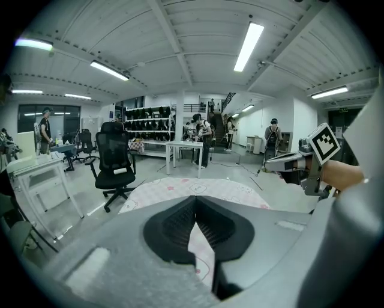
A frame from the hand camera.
The camera is separated from the cloth at pixel (197, 187) by 0.46 m.
Checking the spot at (179, 128) against the spot at (114, 202), the farther from the camera turns out to be the spot at (179, 128).
The spot at (255, 87) sits 2.42 m from the camera.
Weighing the spot at (113, 126) against the spot at (178, 95) for camera distance, the nearer is the spot at (113, 126).
